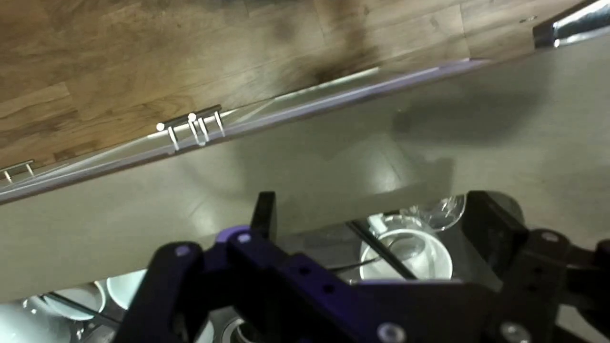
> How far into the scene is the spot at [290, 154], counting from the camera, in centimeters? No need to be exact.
28 centimeters
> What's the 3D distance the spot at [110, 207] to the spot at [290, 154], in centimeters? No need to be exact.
17 centimeters
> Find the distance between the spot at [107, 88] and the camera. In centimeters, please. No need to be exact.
139 centimeters
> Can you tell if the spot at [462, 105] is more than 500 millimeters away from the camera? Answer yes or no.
No
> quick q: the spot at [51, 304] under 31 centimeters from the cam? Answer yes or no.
No
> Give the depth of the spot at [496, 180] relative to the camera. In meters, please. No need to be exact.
0.28 meters
